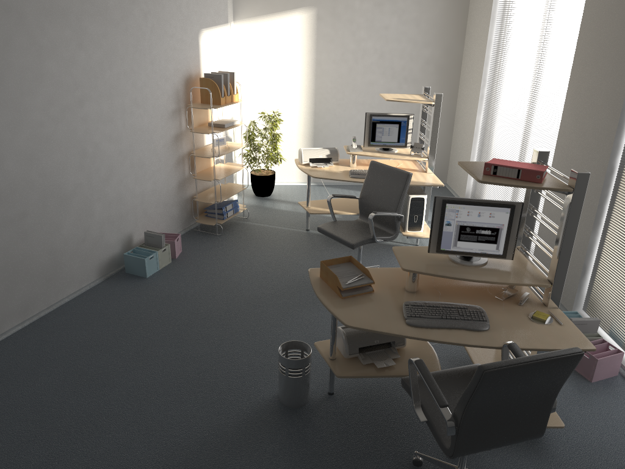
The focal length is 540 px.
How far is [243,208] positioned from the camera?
6348 millimetres

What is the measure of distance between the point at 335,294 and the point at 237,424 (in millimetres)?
986

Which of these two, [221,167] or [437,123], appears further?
[221,167]

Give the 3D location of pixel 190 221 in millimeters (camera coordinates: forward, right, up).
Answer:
(6088, -1370, 141)

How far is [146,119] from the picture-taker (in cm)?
511

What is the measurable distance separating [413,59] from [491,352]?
15.0 ft

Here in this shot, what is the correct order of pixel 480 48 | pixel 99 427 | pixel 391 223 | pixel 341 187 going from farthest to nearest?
1. pixel 341 187
2. pixel 480 48
3. pixel 391 223
4. pixel 99 427

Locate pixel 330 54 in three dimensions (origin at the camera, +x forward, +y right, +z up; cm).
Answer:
(704, 23, 234)

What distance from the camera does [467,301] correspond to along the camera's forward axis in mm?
3259

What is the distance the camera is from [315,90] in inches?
284

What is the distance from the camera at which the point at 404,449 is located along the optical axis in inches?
123

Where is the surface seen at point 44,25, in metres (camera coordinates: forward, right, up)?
(3.93, -1.94, 1.51)

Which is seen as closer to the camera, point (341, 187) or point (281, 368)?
point (281, 368)

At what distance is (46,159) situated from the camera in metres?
4.14

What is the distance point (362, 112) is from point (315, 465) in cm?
530

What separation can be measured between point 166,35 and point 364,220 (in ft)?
8.46

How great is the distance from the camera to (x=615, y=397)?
3.61 m

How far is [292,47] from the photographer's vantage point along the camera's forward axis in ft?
22.9

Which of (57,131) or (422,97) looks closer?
(57,131)

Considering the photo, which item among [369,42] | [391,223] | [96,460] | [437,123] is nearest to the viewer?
[96,460]

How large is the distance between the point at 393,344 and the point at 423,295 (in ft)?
1.45

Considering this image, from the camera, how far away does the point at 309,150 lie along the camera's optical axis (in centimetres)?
595

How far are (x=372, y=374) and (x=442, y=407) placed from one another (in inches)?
36.7
